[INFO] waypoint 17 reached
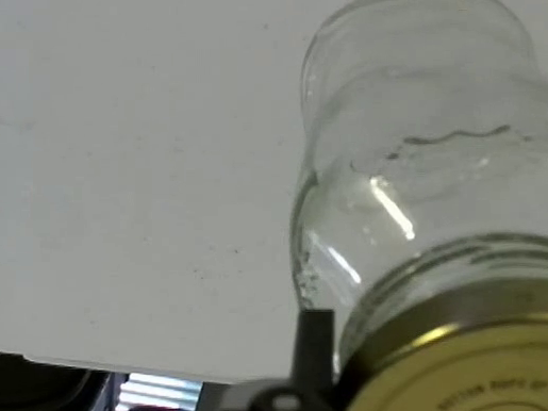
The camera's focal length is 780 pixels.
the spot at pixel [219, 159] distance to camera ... 0.339 m
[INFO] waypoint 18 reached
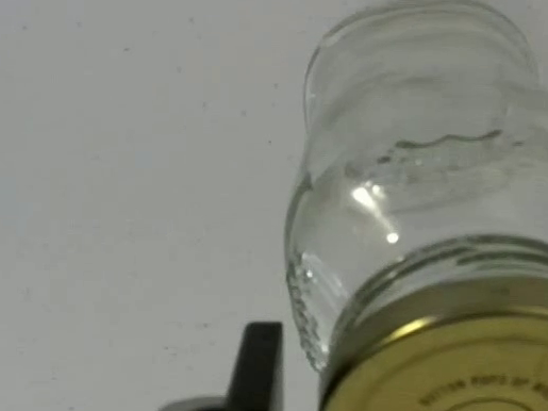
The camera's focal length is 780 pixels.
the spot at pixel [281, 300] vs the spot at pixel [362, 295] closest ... the spot at pixel [362, 295]
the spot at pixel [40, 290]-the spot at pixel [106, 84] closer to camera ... the spot at pixel [106, 84]
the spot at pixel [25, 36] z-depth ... 0.301 m
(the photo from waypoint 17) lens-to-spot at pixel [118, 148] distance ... 0.343 m
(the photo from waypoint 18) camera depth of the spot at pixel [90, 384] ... 0.376 m
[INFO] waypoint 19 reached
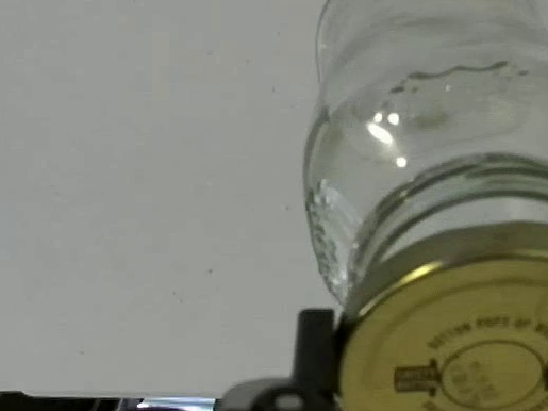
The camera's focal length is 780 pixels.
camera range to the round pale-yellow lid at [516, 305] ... 0.150 m
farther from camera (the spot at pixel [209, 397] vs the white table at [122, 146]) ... the spot at pixel [209, 397]
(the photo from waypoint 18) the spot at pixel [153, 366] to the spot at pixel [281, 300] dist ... 0.072 m
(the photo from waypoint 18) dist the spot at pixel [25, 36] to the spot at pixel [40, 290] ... 0.112 m
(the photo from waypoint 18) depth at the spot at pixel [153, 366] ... 0.369 m
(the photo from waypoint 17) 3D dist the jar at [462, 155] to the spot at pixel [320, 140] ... 0.046 m
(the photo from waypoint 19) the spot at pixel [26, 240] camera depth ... 0.370 m
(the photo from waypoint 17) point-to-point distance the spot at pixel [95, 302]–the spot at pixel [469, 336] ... 0.284 m
